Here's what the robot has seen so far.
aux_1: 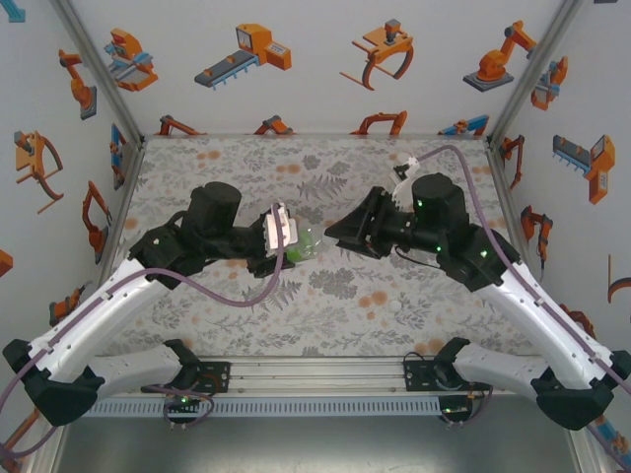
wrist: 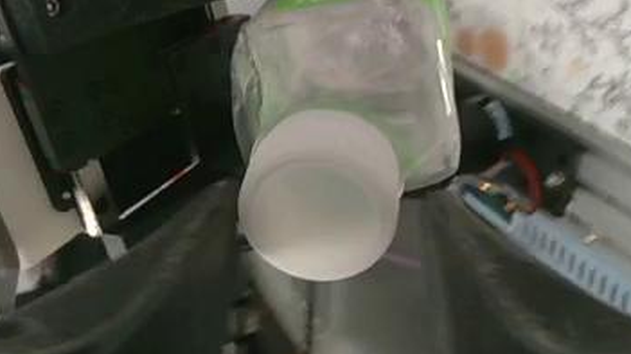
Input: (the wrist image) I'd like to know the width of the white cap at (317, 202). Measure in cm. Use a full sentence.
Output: The span of the white cap at (317, 202) from edge to edge is 3.0 centimetres.
